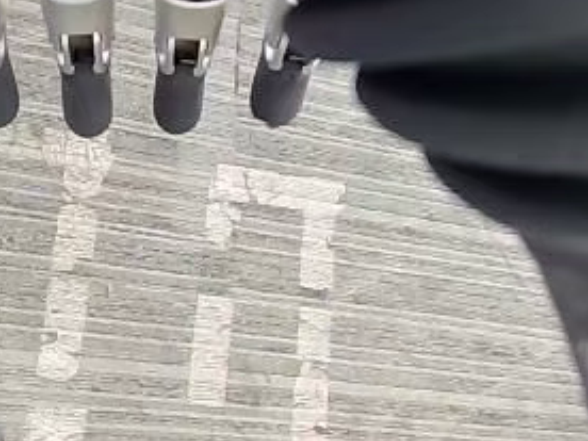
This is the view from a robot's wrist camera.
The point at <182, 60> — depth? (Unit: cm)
16.3cm or so.
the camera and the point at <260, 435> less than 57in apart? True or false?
True
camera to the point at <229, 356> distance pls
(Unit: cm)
The camera is 67.6cm from the point at <229, 356>.
